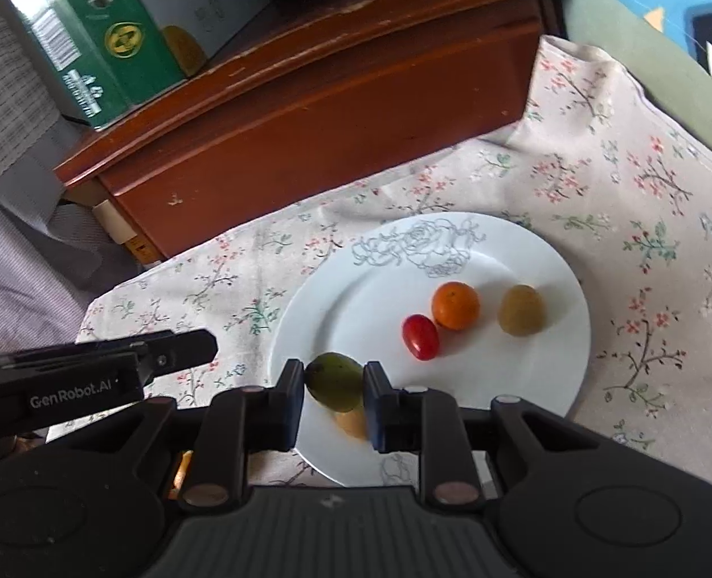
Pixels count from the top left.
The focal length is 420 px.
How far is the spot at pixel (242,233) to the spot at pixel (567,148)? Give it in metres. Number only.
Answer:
0.31
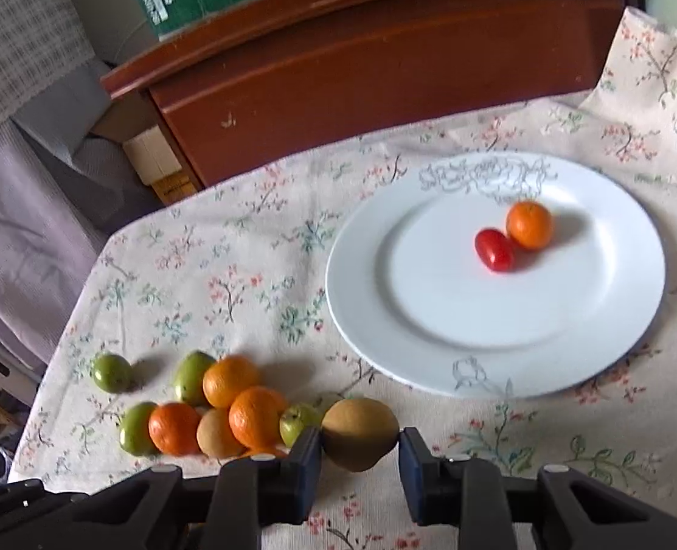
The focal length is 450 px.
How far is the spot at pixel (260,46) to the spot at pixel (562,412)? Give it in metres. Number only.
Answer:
0.34
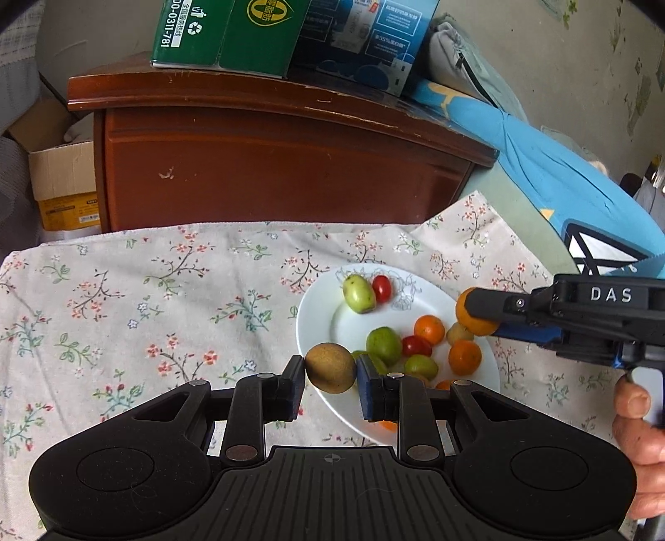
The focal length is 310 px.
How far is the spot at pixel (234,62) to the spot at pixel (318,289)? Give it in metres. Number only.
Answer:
0.21
